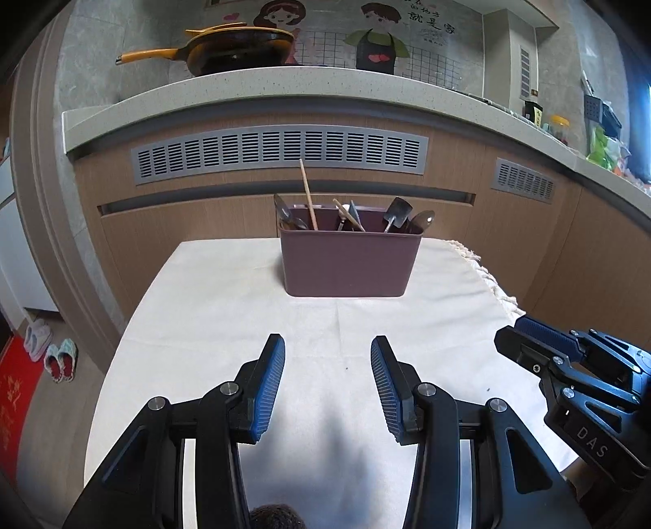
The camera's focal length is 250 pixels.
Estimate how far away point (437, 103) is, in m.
0.340
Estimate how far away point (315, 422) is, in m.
0.205
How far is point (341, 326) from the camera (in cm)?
30.9
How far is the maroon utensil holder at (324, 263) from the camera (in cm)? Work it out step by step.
Physical size ≈ 17.6 cm
Edge pixels: (282, 252), (417, 251)
Size in the image = √((417 − 282)² + (252 − 251)²) = 135 px
Depth = focal length × physical size ÷ size in the image = 250 × 17.6 ÷ 135 = 32.6 cm
